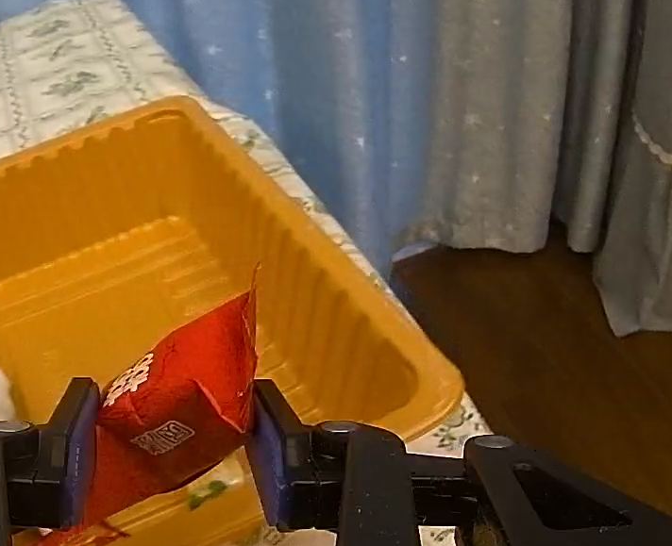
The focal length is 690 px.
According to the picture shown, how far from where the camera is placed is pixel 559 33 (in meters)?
1.155

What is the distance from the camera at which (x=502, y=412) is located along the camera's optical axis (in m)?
1.211

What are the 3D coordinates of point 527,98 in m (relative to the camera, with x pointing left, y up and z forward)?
(-0.361, 0.309, 1.244)

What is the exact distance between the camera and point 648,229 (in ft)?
3.949

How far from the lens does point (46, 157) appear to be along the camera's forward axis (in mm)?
368

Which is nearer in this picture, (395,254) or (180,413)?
(180,413)

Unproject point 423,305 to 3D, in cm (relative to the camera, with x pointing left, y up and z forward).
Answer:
(-17.5, -6.4, 140.5)

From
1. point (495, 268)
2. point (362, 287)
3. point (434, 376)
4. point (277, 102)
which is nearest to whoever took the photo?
point (434, 376)

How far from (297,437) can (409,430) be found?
0.121m

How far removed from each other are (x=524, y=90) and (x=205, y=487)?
1129 millimetres

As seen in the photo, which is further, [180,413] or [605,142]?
[605,142]

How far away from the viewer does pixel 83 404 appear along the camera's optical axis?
115mm

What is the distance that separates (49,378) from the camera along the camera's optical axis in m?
0.326

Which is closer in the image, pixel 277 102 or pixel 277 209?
pixel 277 209

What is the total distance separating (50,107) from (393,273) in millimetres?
1004

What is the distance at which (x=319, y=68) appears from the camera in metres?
1.002

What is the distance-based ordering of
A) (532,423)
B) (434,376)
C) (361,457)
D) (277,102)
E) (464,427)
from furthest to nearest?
1. (532,423)
2. (277,102)
3. (464,427)
4. (434,376)
5. (361,457)

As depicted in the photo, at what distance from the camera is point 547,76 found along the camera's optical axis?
120.9cm

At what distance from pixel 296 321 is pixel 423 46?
3.225ft

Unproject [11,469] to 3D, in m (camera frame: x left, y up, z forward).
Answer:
(0.044, -0.028, 0.088)

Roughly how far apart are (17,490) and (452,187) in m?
1.356

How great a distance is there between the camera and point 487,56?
1.213 m

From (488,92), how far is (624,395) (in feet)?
1.985
